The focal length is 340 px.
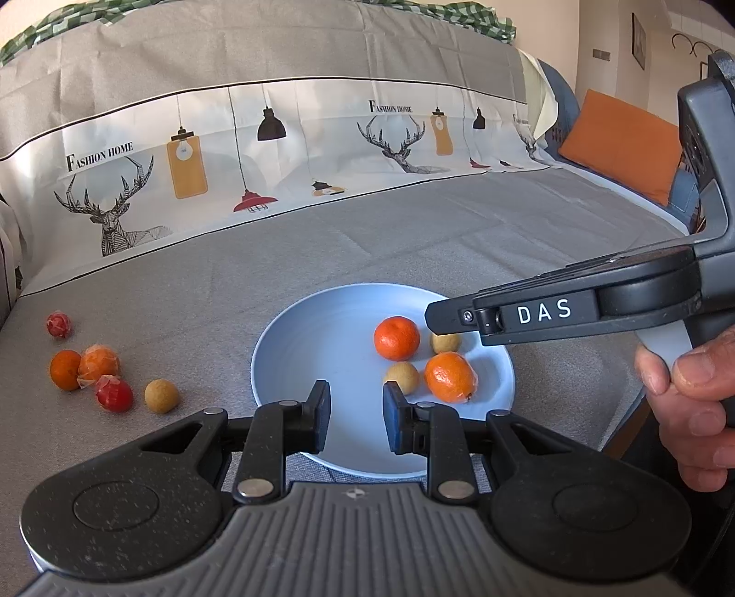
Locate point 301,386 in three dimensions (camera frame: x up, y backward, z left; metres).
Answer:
(-0.061, -0.256, 0.044)

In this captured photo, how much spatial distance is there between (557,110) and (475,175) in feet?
2.205

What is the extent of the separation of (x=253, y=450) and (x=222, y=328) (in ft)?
0.863

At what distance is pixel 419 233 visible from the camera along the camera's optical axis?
0.484 m

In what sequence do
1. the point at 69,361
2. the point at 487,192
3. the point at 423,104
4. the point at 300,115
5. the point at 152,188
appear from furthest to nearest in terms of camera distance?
the point at 423,104
the point at 487,192
the point at 300,115
the point at 152,188
the point at 69,361

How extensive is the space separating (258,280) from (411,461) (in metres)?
0.263

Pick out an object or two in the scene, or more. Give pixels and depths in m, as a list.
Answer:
- orange cushion (620, 143): 0.933 m
- light blue plate (313, 340): 0.293 m

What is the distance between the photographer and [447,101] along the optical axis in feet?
2.484

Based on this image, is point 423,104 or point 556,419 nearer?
point 556,419

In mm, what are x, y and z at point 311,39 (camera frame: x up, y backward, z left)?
(545, -537, 97)

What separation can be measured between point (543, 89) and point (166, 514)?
4.735 ft

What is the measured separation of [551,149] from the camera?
1126mm

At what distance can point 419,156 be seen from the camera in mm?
762

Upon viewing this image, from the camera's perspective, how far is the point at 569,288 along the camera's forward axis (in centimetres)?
9.4

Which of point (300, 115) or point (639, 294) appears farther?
point (300, 115)

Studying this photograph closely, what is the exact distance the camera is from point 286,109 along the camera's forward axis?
0.568 metres

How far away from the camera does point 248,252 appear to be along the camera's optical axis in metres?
0.429

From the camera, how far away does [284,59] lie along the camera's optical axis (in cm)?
52.7
